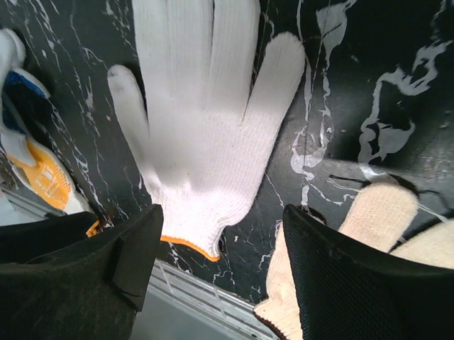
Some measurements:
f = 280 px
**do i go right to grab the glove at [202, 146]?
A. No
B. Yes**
A.

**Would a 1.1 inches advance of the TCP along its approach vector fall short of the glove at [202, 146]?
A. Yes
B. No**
A.

